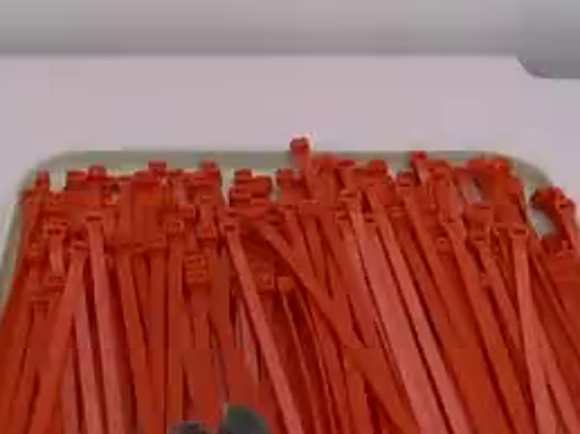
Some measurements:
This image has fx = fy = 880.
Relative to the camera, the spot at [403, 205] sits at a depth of 41 centimetres.
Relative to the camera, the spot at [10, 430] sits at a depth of 31 centimetres.
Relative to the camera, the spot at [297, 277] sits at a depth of 37 centimetres.
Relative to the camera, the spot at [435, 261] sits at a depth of 38 centimetres.
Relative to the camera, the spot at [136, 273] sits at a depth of 37 centimetres.
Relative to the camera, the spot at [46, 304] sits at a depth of 35 centimetres.
